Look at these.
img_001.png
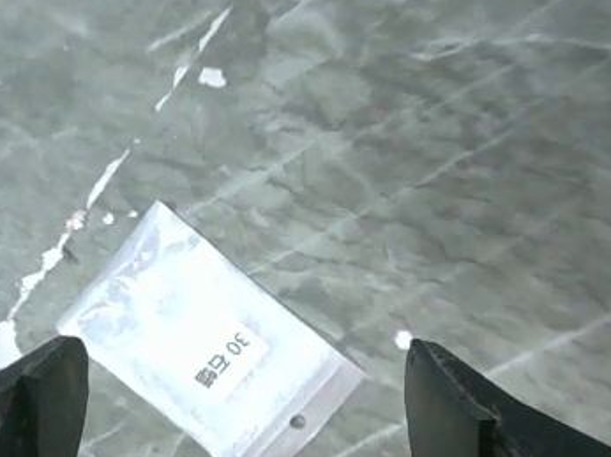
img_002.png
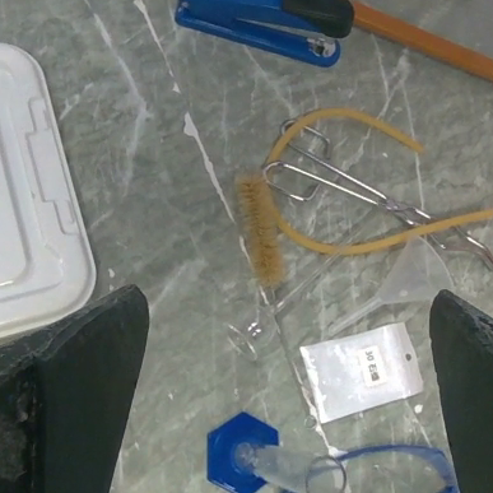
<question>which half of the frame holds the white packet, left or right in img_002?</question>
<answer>right</answer>
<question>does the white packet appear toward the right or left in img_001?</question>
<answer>left</answer>
